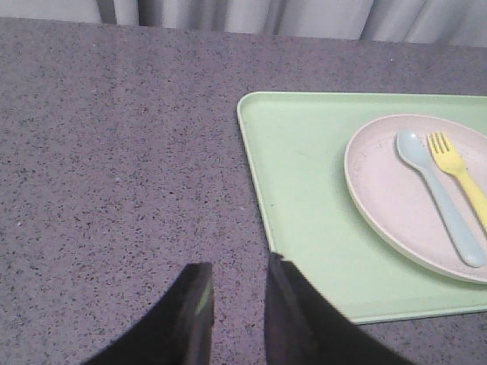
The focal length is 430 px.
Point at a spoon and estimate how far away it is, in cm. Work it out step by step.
Pixel: (411, 150)
Edge pixels: (401, 131), (481, 265)
Size in pixels = sqrt((481 - 401)**2 + (265 - 131)**2) = 156 px
Real size ~ 15.6 cm
Depth = focal length * real size / size in pixels = 430 * 15.6 / 156 = 43.0 cm
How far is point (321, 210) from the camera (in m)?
0.386
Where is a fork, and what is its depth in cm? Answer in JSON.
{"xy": [450, 161], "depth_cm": 44.2}
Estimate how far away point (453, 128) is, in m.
0.458
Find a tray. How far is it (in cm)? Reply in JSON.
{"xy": [297, 134], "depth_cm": 44.8}
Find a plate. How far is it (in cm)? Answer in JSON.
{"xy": [390, 194], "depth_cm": 40.8}
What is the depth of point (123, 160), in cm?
39.3
